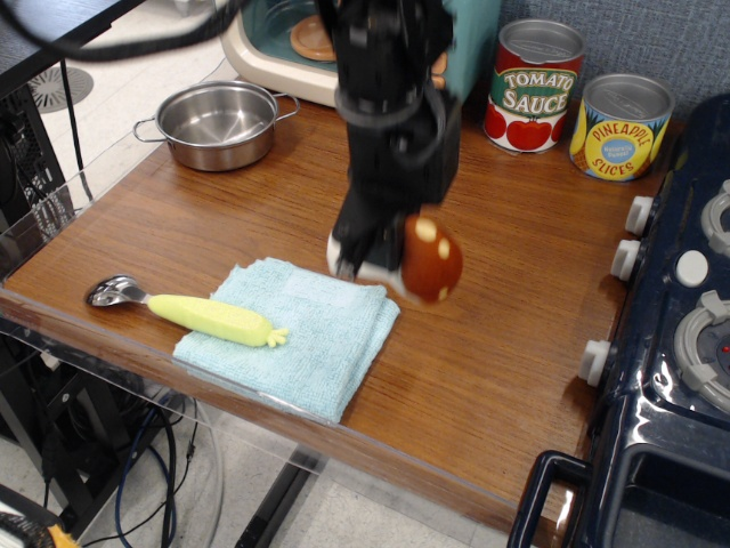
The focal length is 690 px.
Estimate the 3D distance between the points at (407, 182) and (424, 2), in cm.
8.5
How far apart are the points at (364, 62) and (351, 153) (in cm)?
5.1
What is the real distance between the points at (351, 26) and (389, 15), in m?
0.02
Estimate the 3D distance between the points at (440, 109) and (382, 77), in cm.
3.1
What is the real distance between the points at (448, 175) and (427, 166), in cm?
1.8
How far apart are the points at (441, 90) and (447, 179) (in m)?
0.04
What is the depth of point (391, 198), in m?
0.33
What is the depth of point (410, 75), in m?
0.29
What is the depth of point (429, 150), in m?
0.30
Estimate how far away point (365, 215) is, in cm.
32.5
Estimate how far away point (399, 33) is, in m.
0.28
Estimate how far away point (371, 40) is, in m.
0.28
